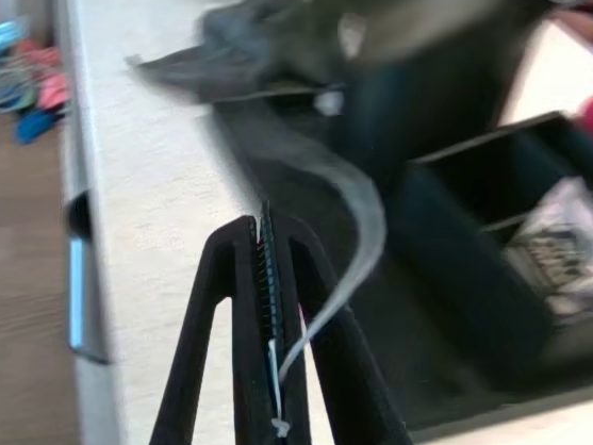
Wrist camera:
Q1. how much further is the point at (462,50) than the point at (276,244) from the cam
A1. About 37.3 centimetres.

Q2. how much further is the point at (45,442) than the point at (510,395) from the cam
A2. About 82.1 centimetres.

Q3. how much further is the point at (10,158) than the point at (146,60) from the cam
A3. About 122.4 centimetres.

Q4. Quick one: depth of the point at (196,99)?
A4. About 64.3 centimetres.

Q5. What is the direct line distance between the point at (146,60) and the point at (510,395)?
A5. About 47.3 centimetres.

